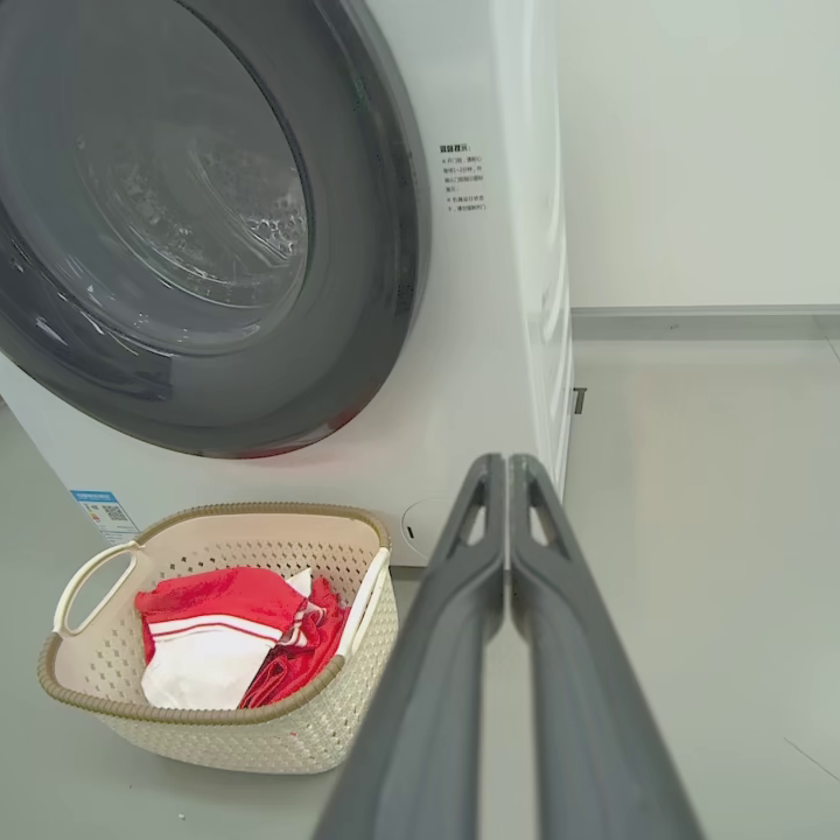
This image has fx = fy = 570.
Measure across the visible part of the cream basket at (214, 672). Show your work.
Actual size ≈ 24.9 cm
Edges: (206, 766), (231, 506)
Size in pixels = √((231 − 206)² + (766 − 506)²) = 261 px
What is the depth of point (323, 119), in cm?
35.5
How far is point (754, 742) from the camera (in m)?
0.49
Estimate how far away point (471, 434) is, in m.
0.53
